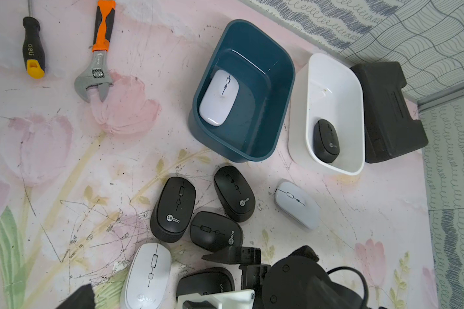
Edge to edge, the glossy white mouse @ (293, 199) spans 5.7 cm.
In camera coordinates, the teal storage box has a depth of 46.9 cm.
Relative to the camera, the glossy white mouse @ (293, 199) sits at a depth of 43.5 cm.
